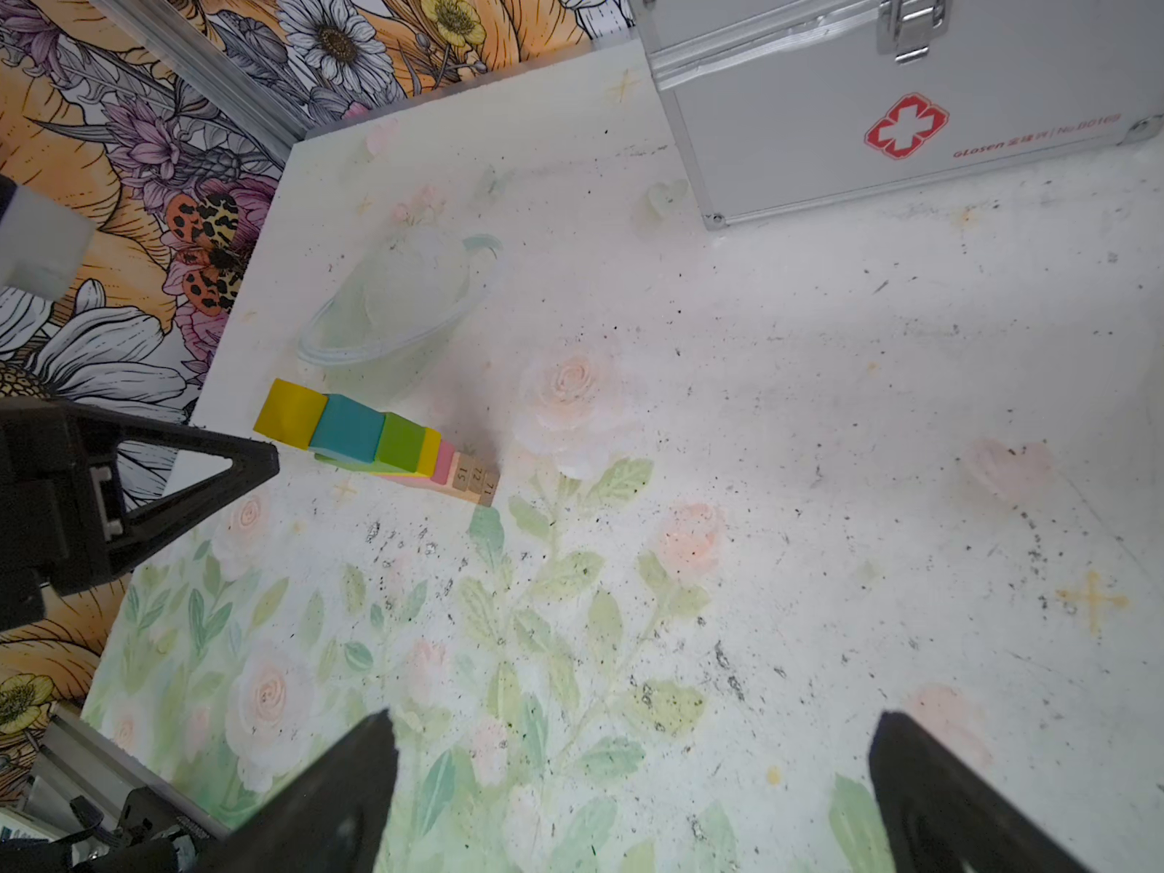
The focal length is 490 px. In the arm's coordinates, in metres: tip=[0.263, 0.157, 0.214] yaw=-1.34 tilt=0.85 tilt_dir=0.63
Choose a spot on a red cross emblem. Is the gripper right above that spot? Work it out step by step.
Red cross emblem: pixel (917, 119)
Where the gripper would land: (778, 664)
Offset right in the picture: about 0.105 m
Offset up in the picture: about 0.268 m
Picture right, in the arm's axes = (cos(yaw), sin(yaw)) = (cos(-1.34), sin(-1.34)) = (0.229, -0.973)
Picture up, in the arm's axes = (-sin(yaw), cos(yaw)) = (0.973, 0.229)
Move = offset right * picture right + offset up * picture up = 0.105 * (0.229, -0.973) + 0.268 * (0.973, 0.229) = (0.285, -0.041) m
Goal = tip + move = (0.263, 0.157) + (0.285, -0.041) = (0.548, 0.116) m
Length of the move = sqrt(0.285^2 + (-0.041)^2) = 0.288 m
Lined up (within 0.02 m)? 0.288 >= 0.02, so no
